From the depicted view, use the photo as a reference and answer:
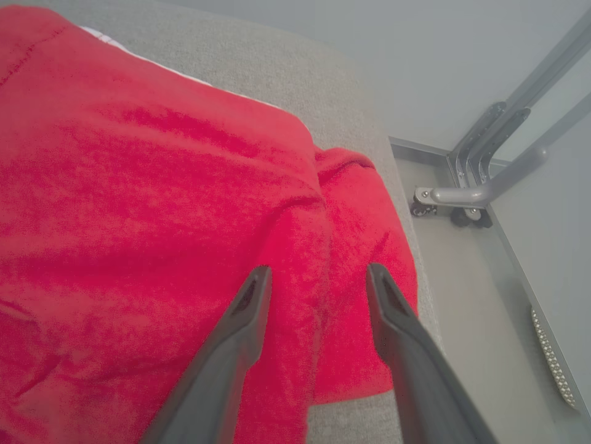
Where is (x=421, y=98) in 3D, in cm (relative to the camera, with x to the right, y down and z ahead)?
(28.5, -27.8, 68.4)

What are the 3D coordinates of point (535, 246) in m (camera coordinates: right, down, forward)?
(0.475, 0.046, 0.559)

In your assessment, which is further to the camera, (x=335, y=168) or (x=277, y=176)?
(x=335, y=168)

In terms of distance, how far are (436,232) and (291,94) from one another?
1.804 feet

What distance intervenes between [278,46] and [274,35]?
0.083 feet

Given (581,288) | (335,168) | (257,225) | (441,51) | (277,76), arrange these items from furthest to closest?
(441,51) → (581,288) → (277,76) → (335,168) → (257,225)

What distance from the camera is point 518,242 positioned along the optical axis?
0.601 m

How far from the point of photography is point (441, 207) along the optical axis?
2.348 ft

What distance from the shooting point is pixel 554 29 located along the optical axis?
55.1 centimetres

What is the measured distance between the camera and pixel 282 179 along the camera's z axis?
136mm

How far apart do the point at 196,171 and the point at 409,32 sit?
0.609 meters

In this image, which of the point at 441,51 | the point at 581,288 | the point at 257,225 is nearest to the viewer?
the point at 257,225

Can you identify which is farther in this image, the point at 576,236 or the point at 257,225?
the point at 576,236

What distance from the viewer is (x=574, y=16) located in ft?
1.732

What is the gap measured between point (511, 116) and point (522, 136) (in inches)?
2.54

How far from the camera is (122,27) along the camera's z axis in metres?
0.283

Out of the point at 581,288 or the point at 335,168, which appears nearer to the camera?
the point at 335,168

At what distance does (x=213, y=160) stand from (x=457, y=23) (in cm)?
63.8

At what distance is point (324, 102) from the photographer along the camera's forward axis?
10.76 inches

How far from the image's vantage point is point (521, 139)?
699 mm

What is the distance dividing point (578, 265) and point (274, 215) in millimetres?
604

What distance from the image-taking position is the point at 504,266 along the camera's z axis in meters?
0.660

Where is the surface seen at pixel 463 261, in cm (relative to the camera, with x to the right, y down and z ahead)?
(37.9, 8.8, 65.3)
